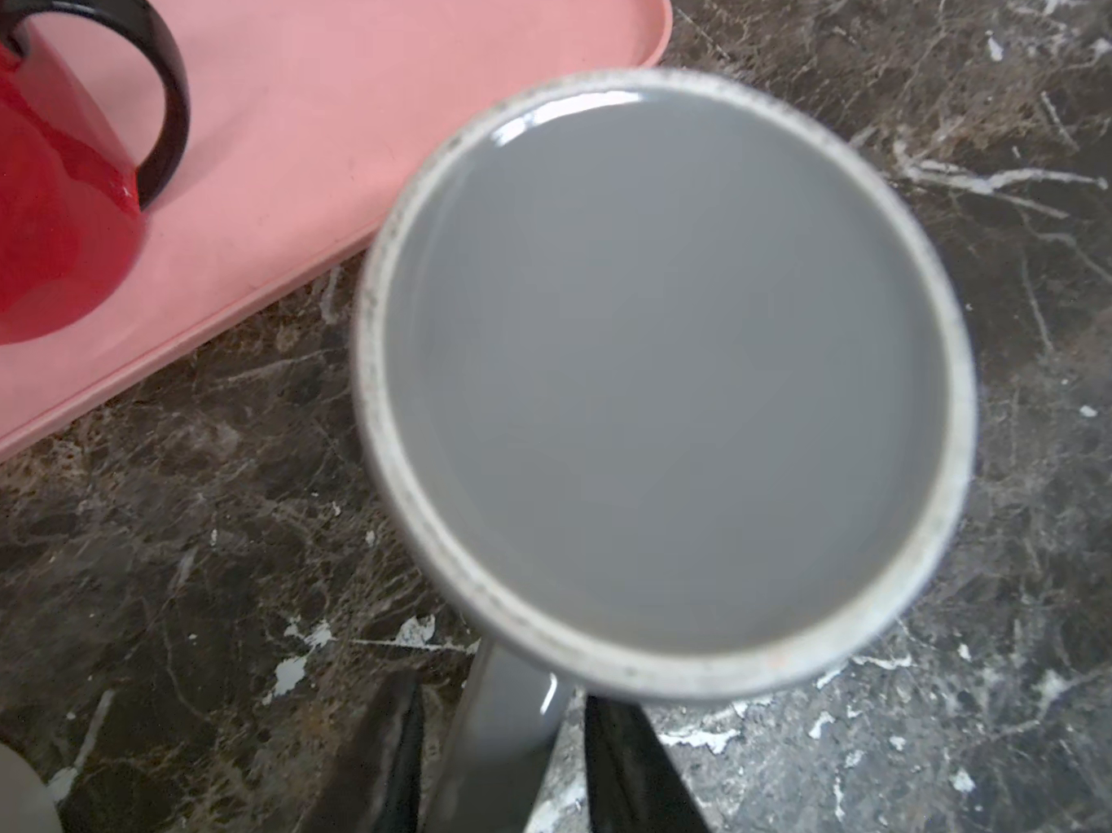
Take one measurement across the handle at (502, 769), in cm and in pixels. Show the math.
True size ≈ 1.6 cm
Edges: (444, 750), (541, 783)
Apparent size = √((541 - 444)² + (783 - 750)²) = 102 px
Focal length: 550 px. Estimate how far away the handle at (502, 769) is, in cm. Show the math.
Distance = focal length · true size / apparent size = 550 · 1.6 / 102 = 8.6 cm
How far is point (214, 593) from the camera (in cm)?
16.1
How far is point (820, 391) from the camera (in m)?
0.068
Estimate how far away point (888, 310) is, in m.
0.069
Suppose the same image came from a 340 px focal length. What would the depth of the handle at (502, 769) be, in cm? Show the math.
Distance = focal length · true size / apparent size = 340 · 1.6 / 102 = 5.3 cm
